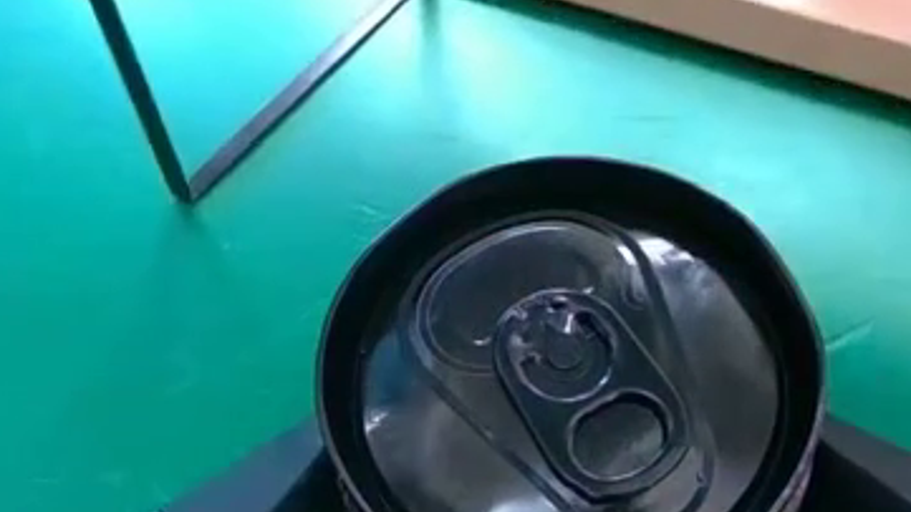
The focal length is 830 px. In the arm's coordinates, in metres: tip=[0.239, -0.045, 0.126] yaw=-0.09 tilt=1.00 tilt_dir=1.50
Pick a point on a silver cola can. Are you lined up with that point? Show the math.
Silver cola can: pixel (571, 364)
Going straight down, the gripper lands at: (589, 454)
Error right in the picture ≈ -0.004 m
Error up in the picture ≈ -0.002 m
Picture right, in the arm's axes = (cos(yaw), sin(yaw)) = (cos(-0.09), sin(-0.09)) = (0.996, -0.090)
Picture up, in the arm's axes = (-sin(yaw), cos(yaw)) = (0.090, 0.996)
Move = error right × picture right + error up × picture up = -0.004 × (0.996, -0.090) + (-0.002) × (0.090, 0.996) = (-0.004, -0.002) m
Goal = tip + move = (0.239, -0.045) + (-0.004, -0.002) = (0.235, -0.047) m
Length of the move = √((-0.004)² + (-0.002)²) = 0.004 m
Lined up (within 0.02 m)? 0.004 < 0.02, so yes
